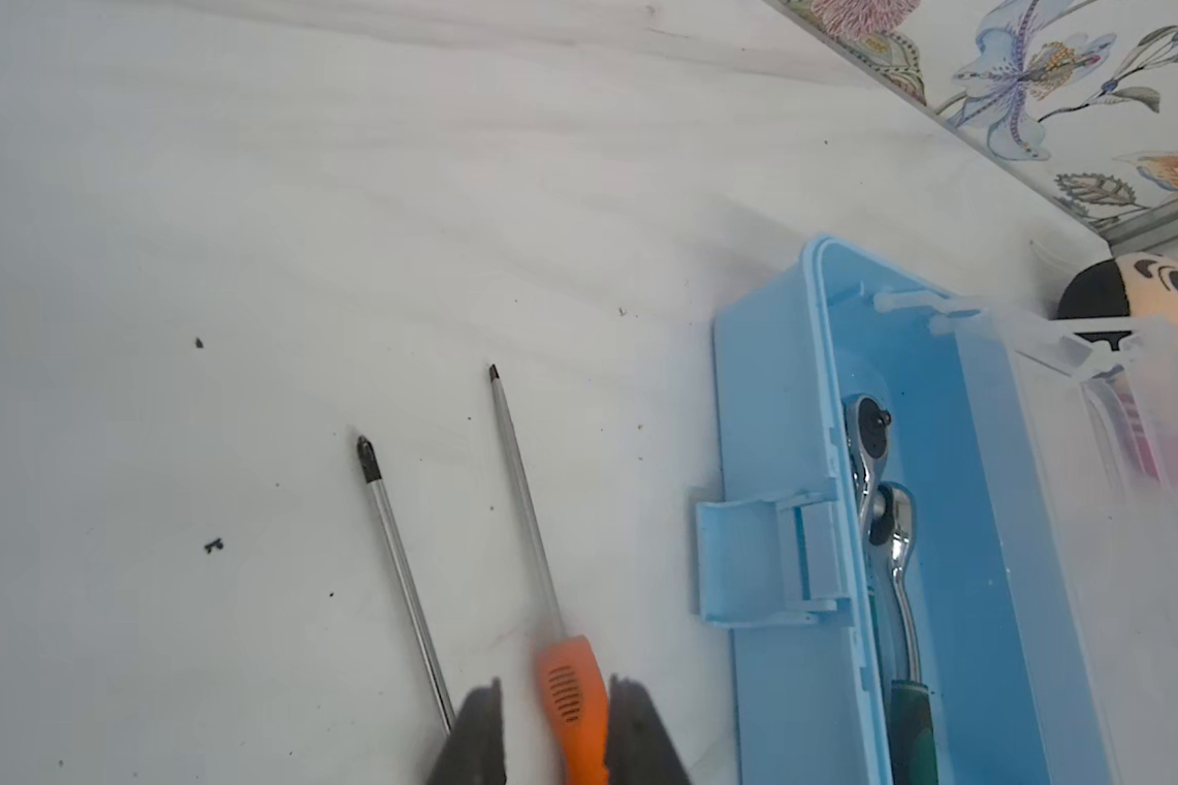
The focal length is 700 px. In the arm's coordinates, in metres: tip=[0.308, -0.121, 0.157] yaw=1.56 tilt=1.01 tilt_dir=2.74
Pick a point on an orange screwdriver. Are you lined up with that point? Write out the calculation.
Orange screwdriver: at (565, 661)
Going straight down, the gripper lands at: (297, 706)
Gap right in the picture ≈ 0.083 m
Gap up in the picture ≈ 0.011 m
Picture right, in the arm's axes = (cos(yaw), sin(yaw)) = (cos(1.56), sin(1.56)) = (0.011, 1.000)
Picture up, in the arm's axes = (-sin(yaw), cos(yaw)) = (-1.000, 0.011)
Move = gap right × picture right + gap up × picture up = 0.083 × (0.011, 1.000) + 0.011 × (-1.000, 0.011) = (-0.010, 0.083) m
New position = tip + move = (0.308, -0.121) + (-0.010, 0.083) = (0.298, -0.038) m
Length of the move = √((-0.010)² + 0.083²) = 0.084 m
Lined up (within 0.02 m)? 0.084 ≥ 0.02, so no
